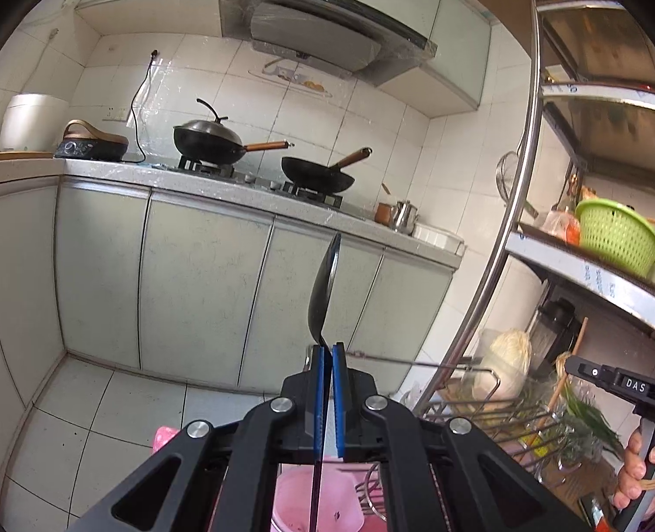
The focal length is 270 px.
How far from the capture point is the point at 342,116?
127.2cm

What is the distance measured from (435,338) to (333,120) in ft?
3.87

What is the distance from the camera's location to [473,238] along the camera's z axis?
1012 mm

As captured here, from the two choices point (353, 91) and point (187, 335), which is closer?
point (187, 335)

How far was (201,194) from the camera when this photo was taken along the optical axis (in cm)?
68.8

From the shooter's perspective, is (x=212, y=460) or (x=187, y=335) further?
(x=187, y=335)

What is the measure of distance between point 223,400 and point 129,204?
2.567 ft

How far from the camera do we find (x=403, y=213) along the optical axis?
1.19m

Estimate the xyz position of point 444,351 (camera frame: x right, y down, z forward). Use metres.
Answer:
(0.494, 0.354, 1.015)

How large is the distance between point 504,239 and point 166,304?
37.36 inches

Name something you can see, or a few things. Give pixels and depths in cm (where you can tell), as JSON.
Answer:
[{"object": "wire rack", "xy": [497, 419]}, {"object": "green basket", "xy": [617, 236]}, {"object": "black spoon", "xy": [323, 290]}, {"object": "pink cup", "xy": [291, 501], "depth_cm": 11.4}]

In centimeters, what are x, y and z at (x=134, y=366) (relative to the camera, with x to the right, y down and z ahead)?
(-73.6, 36.4, 77.5)

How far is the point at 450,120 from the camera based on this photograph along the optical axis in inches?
48.73

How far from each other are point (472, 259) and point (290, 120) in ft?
3.52

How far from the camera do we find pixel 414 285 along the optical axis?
1020 mm

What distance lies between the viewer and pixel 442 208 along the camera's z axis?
122.3 centimetres

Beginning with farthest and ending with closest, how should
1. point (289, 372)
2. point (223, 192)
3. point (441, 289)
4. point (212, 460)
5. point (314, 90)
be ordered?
point (314, 90), point (441, 289), point (289, 372), point (223, 192), point (212, 460)

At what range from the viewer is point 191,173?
730 mm
